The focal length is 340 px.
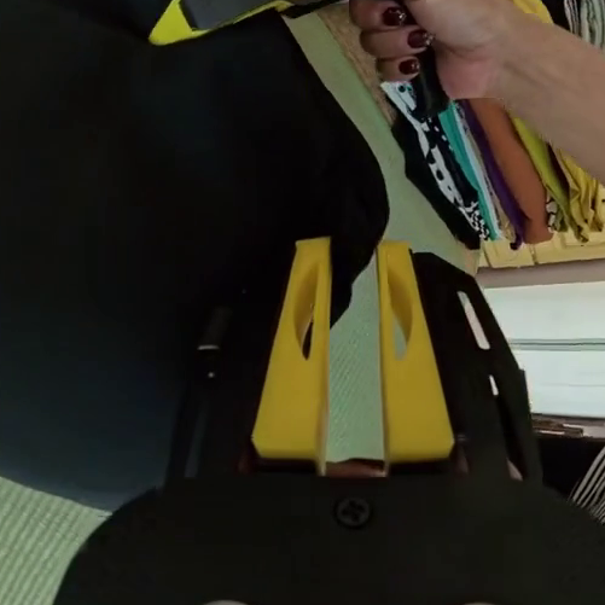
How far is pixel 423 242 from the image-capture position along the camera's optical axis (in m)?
0.463

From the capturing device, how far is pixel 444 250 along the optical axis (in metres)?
0.501

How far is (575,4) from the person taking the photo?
35.0 cm

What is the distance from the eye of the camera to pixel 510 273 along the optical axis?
66.89 inches

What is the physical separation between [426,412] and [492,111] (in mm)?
440

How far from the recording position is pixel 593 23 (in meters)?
0.344

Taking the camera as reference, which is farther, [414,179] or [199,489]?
[414,179]

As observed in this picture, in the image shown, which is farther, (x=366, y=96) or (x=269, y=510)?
(x=366, y=96)

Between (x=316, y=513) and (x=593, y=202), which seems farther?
(x=593, y=202)

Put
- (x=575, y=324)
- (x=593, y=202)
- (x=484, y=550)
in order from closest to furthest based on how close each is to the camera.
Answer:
(x=484, y=550)
(x=593, y=202)
(x=575, y=324)

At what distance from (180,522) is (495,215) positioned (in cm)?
57.5

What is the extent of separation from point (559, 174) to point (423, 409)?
49.5 centimetres

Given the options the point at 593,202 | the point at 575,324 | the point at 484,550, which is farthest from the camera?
the point at 575,324

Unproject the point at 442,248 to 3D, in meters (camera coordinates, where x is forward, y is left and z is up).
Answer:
(0.496, -0.218, 0.083)

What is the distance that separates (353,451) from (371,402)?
2.33 inches

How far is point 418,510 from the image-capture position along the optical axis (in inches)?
1.95

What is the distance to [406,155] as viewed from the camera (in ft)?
1.423

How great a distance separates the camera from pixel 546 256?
4.912 ft

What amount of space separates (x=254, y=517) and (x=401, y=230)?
424 mm

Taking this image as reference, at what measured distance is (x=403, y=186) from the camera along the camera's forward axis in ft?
1.430

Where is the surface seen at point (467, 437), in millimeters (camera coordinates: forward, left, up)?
(63, -33, -29)

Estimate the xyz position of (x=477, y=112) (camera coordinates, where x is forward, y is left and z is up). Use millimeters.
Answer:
(360, -226, 246)
